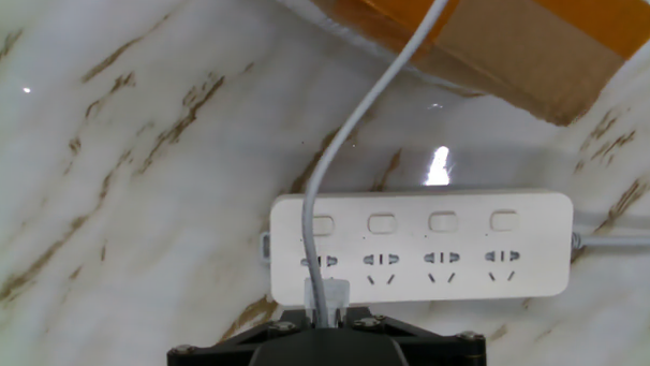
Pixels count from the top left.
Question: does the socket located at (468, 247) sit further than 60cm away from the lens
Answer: No

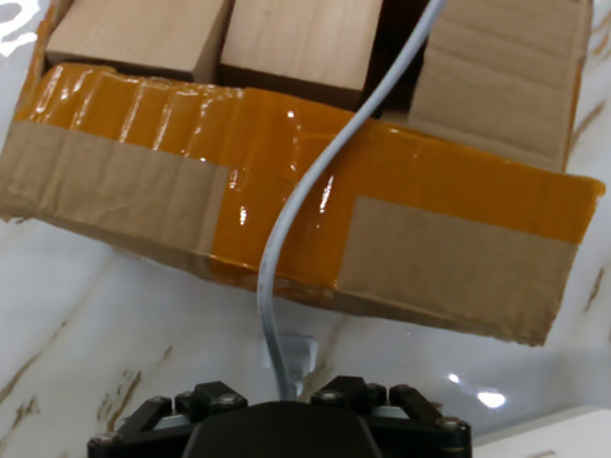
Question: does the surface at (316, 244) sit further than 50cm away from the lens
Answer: No

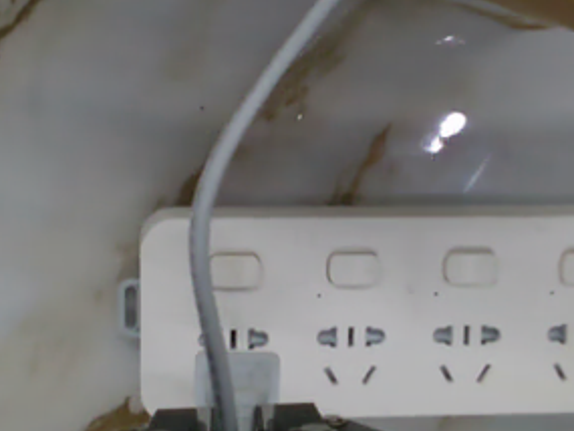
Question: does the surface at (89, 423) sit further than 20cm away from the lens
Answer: Yes

